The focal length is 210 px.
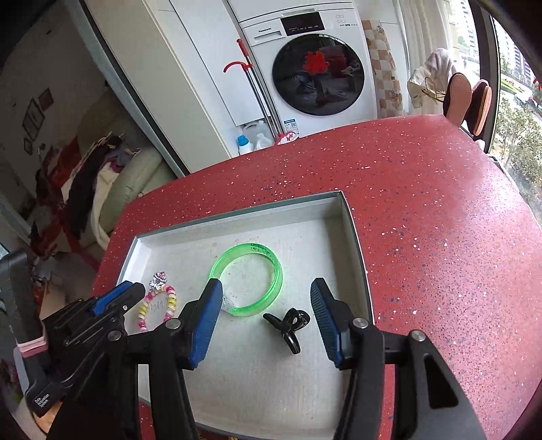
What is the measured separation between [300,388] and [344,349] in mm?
104

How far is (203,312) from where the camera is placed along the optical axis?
8.5 cm

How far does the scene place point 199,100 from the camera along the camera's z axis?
74.1 cm

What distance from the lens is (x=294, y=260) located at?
20.0 centimetres

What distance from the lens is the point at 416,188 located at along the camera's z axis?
0.20 meters

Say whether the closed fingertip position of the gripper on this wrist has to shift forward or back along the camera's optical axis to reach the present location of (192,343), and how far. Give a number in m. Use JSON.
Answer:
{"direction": "back", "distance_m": 0.061}

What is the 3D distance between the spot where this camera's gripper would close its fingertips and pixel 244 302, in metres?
0.07

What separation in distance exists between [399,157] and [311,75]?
0.92 meters

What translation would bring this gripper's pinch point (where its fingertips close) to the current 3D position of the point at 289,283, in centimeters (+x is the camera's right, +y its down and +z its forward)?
(2.1, 1.2, 5.8)

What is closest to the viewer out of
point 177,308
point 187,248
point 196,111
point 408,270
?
point 408,270

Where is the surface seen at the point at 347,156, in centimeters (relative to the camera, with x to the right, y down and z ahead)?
(11.8, -10.7, 26.9)

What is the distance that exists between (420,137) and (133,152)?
4.038 ft

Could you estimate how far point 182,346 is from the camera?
67 mm

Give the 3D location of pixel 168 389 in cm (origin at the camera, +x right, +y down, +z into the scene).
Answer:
(-2.9, 4.7, 4.4)

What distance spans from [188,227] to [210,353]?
0.15m

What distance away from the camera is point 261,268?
0.677 ft

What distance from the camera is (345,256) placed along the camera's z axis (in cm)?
18.2

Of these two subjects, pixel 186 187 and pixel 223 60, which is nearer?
pixel 186 187

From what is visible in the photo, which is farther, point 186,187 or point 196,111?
point 196,111

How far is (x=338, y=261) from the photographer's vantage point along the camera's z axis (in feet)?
0.60

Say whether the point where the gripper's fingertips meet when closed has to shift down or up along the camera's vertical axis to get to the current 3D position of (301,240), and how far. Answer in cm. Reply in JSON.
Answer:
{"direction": "up", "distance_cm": 2.7}

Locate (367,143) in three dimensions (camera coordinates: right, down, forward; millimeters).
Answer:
(157, -134, 272)

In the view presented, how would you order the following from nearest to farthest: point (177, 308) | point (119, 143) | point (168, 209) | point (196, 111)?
point (177, 308) → point (168, 209) → point (196, 111) → point (119, 143)

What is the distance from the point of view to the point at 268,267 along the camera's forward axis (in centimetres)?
20.4

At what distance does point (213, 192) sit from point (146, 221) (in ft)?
0.51

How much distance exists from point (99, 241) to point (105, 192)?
26.3cm

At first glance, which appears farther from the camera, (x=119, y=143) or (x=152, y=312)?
(x=119, y=143)
